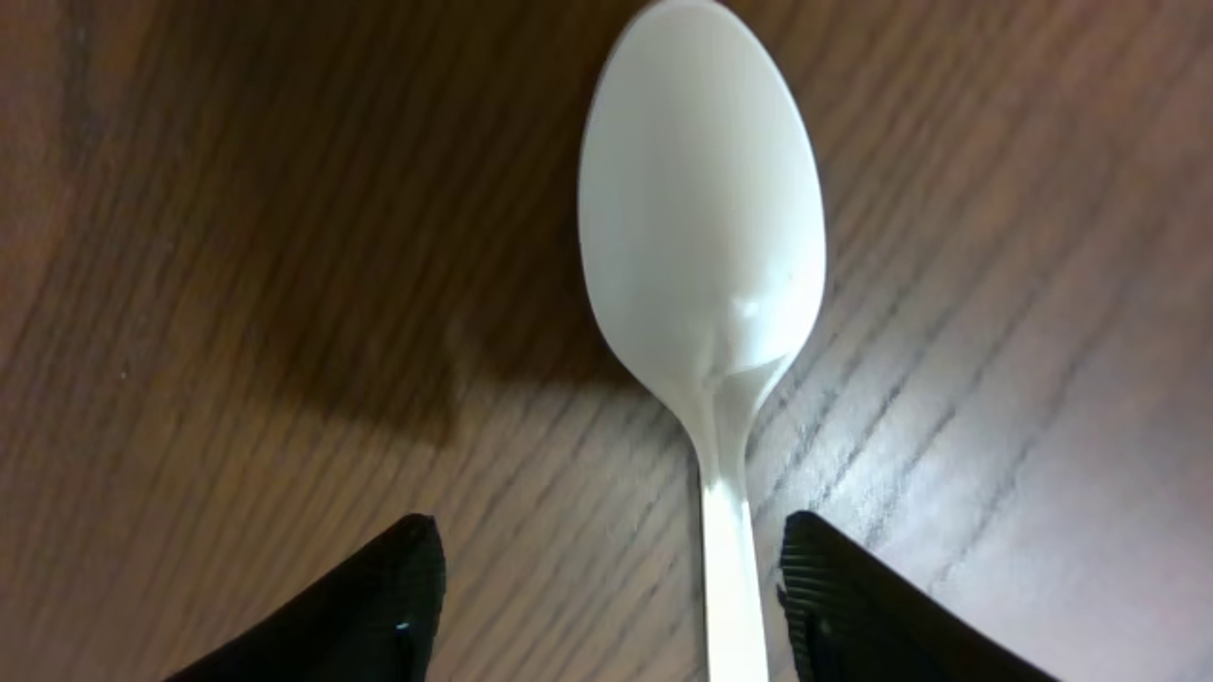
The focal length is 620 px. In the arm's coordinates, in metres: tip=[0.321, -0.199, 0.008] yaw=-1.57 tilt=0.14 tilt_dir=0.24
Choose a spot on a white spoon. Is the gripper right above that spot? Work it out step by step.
White spoon: at (696, 192)
Where the gripper would land: (604, 494)
Offset right in the image ≈ 0.014 m
Offset up in the image ≈ 0.055 m
Image right, in the arm's axes = (cos(yaw), sin(yaw)) = (cos(-1.57), sin(-1.57)) = (0.001, -1.000)
Image up, in the arm's axes = (-sin(yaw), cos(yaw)) = (1.000, 0.001)
Move = offset right × image right + offset up × image up = 0.014 × (0.001, -1.000) + 0.055 × (1.000, 0.001) = (0.055, -0.014) m
New position = tip + move = (0.321, -0.199) + (0.055, -0.014) = (0.376, -0.213) m
Distance to move = √(0.055² + (-0.014)²) = 0.057 m
Lined up (within 0.02 m)? 0.057 ≥ 0.02, so no
